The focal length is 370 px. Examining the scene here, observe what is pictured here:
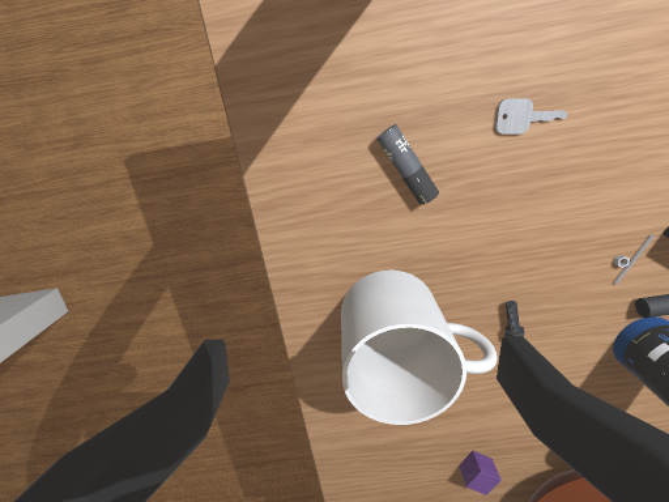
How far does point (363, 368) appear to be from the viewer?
1.093ft

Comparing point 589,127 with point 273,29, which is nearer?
point 273,29

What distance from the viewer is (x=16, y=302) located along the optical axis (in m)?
1.13

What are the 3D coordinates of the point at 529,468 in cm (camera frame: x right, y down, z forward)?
(22.4, 25.0, 42.8)

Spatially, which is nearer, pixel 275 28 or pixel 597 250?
pixel 275 28

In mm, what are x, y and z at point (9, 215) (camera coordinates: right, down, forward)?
(-971, -107, 1114)

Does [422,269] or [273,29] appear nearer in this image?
[273,29]

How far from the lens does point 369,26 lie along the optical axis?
0.27 m

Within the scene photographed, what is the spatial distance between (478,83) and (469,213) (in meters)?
0.10

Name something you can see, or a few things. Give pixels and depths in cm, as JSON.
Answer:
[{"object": "battery", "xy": [408, 165], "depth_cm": 28.8}, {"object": "mug", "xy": [403, 357], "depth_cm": 35.6}, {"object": "nut", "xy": [623, 263], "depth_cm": 33.4}, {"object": "bolt", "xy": [512, 320], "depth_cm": 34.5}, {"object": "cube", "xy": [480, 472], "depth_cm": 39.4}, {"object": "key", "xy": [520, 115], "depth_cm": 28.9}]

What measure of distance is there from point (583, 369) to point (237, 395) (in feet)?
3.99

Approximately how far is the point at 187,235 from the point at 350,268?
3.025 feet

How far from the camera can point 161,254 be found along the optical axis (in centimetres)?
115.6

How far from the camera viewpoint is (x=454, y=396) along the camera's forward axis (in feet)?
0.91

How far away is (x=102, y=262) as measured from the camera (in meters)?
1.17

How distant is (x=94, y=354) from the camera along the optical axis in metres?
1.29

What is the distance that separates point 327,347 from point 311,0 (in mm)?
293

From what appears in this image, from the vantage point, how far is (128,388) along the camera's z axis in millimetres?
1344
